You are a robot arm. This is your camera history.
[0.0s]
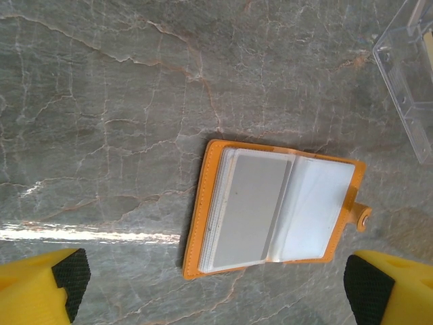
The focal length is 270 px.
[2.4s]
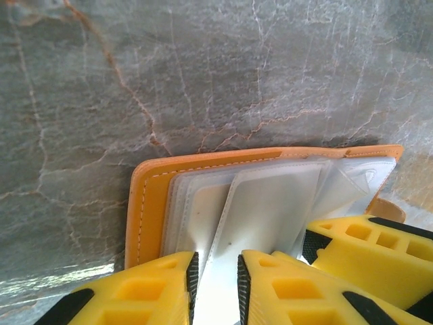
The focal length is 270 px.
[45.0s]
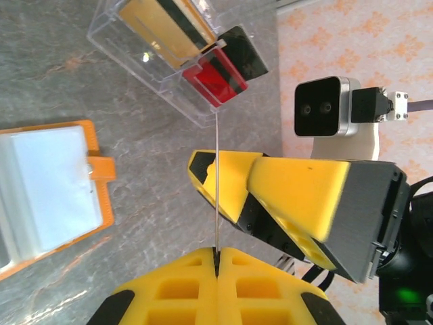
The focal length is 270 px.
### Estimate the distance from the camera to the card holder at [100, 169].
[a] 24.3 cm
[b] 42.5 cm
a

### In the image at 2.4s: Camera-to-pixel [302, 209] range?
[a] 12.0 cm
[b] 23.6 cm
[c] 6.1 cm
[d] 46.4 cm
a

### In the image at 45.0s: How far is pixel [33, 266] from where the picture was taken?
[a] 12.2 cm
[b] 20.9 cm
b

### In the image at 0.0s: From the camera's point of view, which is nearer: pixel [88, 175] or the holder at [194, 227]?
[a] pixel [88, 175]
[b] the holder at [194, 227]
a

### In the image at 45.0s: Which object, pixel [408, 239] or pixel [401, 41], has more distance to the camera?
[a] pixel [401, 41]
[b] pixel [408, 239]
a

